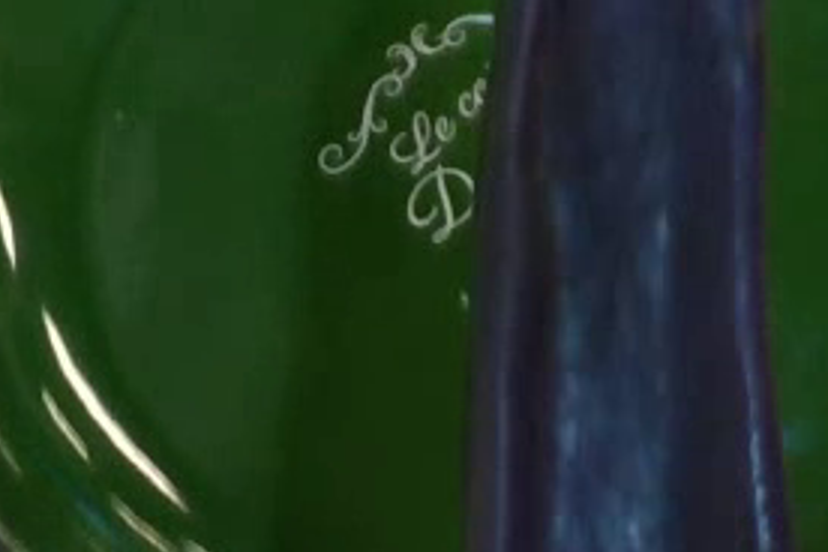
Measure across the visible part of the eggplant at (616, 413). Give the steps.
Physical size: about 2.7 cm
Endpoints: (472, 416), (772, 410)
Size in the image = sqrt((772 - 472)^2 + (416 - 410)^2) = 300 px
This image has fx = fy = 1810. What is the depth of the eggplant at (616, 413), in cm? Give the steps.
Distance = focal length * physical size / size in the image = 1810 * 2.7 / 300 = 16.3 cm
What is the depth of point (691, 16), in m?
0.166
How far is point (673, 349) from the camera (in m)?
0.165
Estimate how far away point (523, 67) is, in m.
0.170
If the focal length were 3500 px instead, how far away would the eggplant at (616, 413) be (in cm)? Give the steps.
Distance = focal length * physical size / size in the image = 3500 * 2.7 / 300 = 31.5 cm
